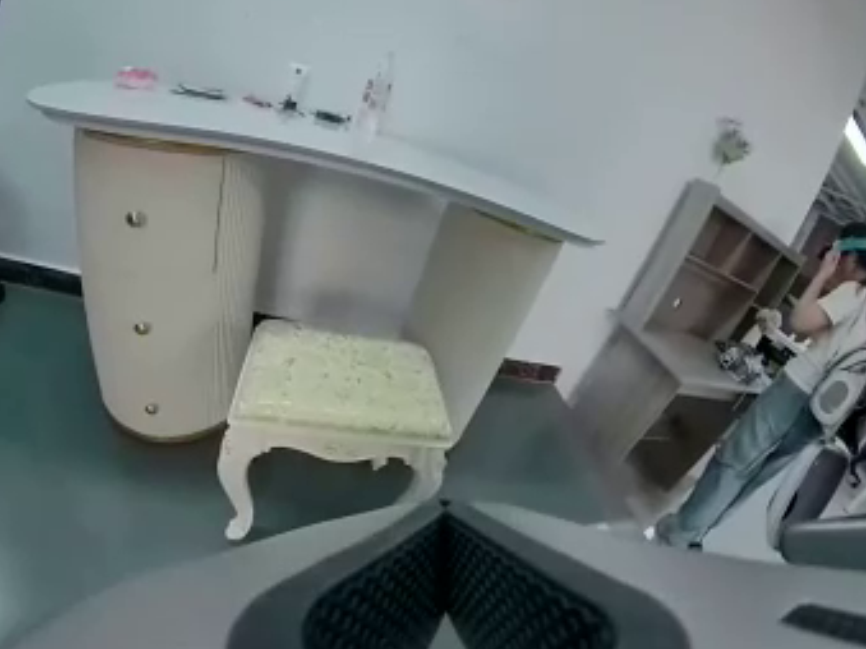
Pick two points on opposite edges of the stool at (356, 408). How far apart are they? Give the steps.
Actual size ≈ 35.3 cm
Edge pixels: (223, 437), (441, 390)
Size in the image = √((441 − 223)² + (437 − 390)²) = 223 px
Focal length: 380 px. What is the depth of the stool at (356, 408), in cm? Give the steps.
Distance from the camera = focal length × actual size / size in the image = 380 × 35.3 / 223 = 60.2 cm
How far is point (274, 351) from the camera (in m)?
0.594
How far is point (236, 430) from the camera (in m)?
0.502
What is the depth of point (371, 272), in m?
1.171
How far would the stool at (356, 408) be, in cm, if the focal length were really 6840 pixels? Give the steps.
Distance from the camera = focal length × actual size / size in the image = 6840 × 35.3 / 223 = 1082.7 cm
